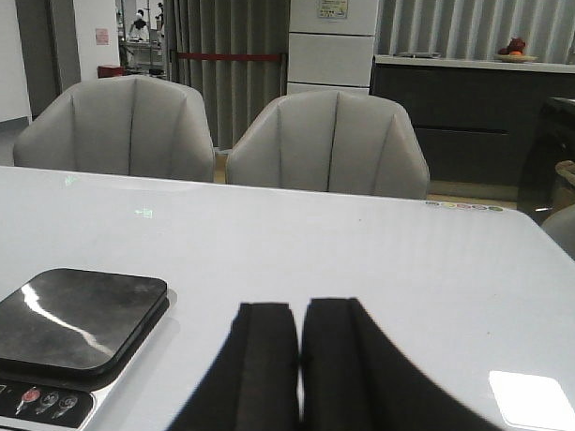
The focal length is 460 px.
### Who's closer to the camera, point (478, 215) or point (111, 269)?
Point (111, 269).

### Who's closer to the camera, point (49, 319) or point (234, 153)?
Point (49, 319).

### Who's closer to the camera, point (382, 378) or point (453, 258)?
Point (382, 378).

